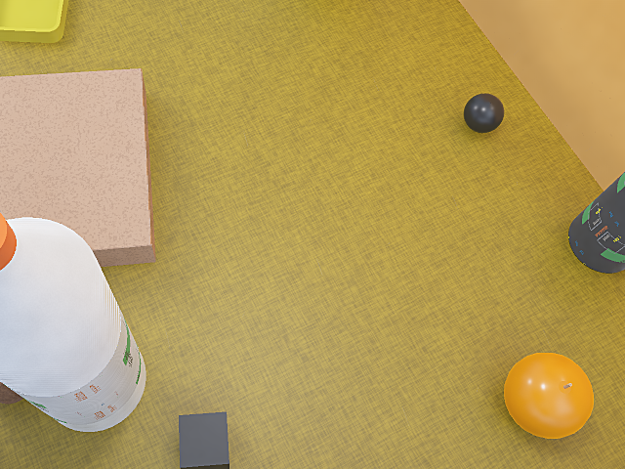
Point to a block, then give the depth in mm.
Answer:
(203, 441), 539 mm

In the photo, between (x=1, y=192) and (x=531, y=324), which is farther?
(x=531, y=324)

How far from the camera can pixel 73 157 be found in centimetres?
62.9

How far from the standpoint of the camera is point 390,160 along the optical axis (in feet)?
2.33

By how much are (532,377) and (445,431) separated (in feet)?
0.29

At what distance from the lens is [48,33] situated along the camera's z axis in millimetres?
710

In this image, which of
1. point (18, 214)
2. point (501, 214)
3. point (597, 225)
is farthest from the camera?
point (501, 214)

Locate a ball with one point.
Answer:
[483,112]

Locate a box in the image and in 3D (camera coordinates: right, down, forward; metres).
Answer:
[62,155], at (-0.225, -0.071, 0.629)

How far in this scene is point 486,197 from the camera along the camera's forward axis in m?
0.71

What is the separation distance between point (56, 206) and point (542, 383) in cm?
43.3

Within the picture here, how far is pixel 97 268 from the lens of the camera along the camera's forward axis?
0.39 meters

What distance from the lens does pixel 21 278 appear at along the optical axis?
33.6cm

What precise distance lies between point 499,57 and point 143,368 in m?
0.50

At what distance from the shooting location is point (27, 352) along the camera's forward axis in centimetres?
36.0

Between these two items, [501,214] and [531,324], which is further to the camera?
[501,214]

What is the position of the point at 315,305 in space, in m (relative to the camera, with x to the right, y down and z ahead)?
(0.003, 0.064, 0.642)

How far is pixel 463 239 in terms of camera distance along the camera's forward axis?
2.246ft

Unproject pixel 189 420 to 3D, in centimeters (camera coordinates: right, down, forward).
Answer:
(-9.5, 14.4, 54.4)

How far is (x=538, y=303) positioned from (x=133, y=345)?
374 mm
